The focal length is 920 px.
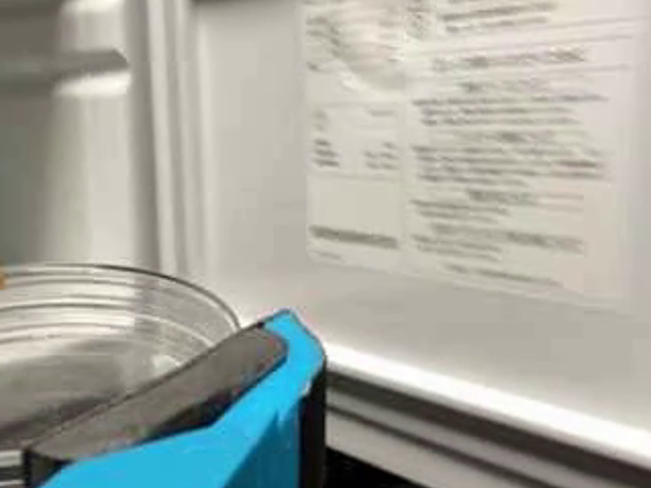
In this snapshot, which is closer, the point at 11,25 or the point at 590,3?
the point at 590,3

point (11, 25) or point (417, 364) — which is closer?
point (417, 364)

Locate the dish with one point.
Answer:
(5, 362)

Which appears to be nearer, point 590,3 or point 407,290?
point 590,3

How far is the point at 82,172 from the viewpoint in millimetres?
524

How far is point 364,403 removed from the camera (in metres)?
0.391

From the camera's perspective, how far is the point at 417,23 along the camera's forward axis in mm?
338

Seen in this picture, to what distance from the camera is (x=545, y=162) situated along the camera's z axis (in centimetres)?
30.4

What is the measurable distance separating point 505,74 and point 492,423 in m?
0.124

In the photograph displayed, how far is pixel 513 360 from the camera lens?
0.327 m

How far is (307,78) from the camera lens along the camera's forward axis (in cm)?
39.1

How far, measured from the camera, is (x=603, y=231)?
29.2 cm

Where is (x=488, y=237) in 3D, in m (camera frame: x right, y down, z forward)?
(0.057, -0.002, 0.327)

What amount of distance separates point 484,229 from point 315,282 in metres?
0.103

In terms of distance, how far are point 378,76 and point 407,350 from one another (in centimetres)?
10.9

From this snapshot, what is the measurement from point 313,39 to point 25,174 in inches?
10.28

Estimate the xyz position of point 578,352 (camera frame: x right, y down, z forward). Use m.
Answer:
(0.083, 0.035, 0.305)

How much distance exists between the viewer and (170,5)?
0.457 metres
